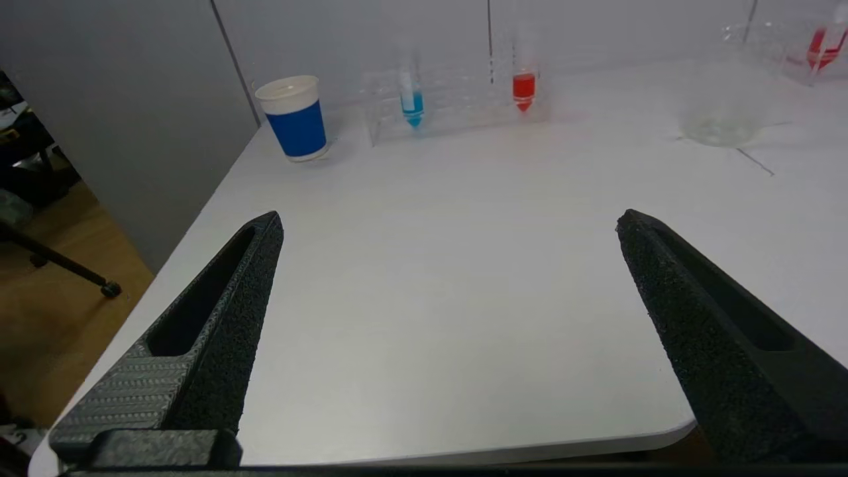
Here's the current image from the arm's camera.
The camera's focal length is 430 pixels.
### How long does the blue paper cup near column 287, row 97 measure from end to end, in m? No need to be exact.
0.11 metres

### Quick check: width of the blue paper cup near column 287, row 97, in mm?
65 millimetres

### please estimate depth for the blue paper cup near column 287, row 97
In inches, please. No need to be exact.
20 inches

